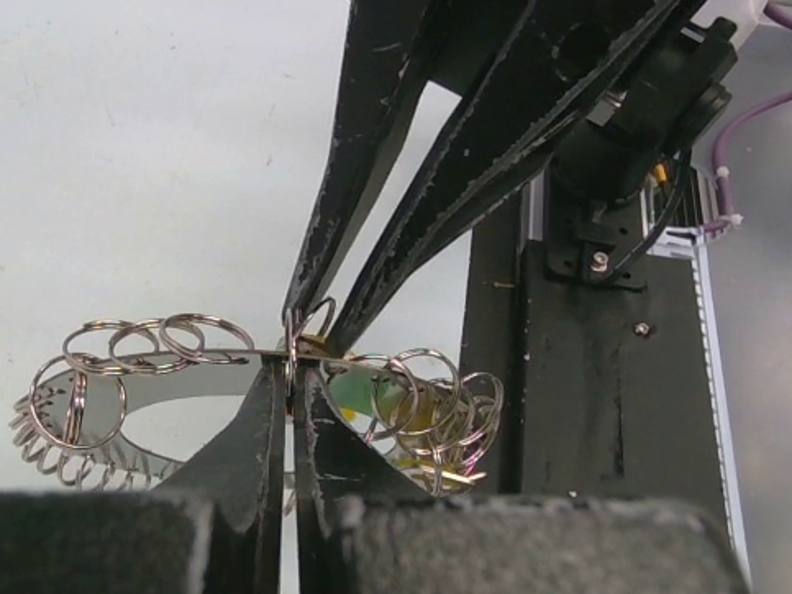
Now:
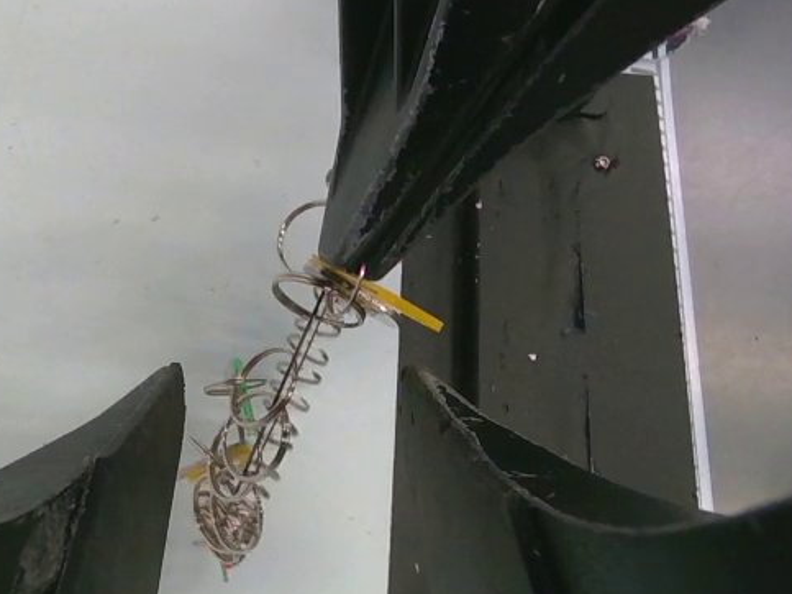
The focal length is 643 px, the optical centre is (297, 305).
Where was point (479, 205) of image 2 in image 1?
[527, 357]
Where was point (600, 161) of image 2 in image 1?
[640, 327]
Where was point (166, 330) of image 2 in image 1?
hidden
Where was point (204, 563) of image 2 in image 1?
out of view
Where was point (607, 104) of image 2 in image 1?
[646, 280]
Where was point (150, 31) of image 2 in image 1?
[264, 205]
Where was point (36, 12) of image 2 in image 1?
[182, 188]
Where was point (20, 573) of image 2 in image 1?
on the gripper
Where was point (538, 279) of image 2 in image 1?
[580, 425]
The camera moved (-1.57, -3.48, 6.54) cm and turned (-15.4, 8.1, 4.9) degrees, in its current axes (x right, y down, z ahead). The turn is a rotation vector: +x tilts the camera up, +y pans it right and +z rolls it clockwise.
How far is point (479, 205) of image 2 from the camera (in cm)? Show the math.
Match in image 1: (527, 357)
Lens distortion: small
Corrected for the turn = (527, 357) rotated by (15.4, -8.1, -4.9) degrees = (428, 168)
Disparity in x = 428 - 479 = -51 px
Pixels from centre = 428 - 297 = 131 px
Depth = (focal length * move right - pixels from centre * move ahead) / disparity = (643 * (-1.57) - 131 * 6.54) / (-51) = (-1009.51 - 856.74) / (-51) = -1866.25 / (-51) = 36.6 cm
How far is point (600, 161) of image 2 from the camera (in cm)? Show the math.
Match in image 1: (640, 327)
Lens distortion: small
Corrected for the turn = (640, 327) rotated by (15.4, -8.1, -4.9) degrees = (533, 130)
Disparity in x = 533 - 600 = -67 px
Pixels from centre = 533 - 297 = 236 px
Depth = (focal length * move right - pixels from centre * move ahead) / disparity = (643 * (-1.57) - 236 * 6.54) / (-67) = (-1009.51 - 1543.44) / (-67) = -2552.95 / (-67) = 38.1 cm
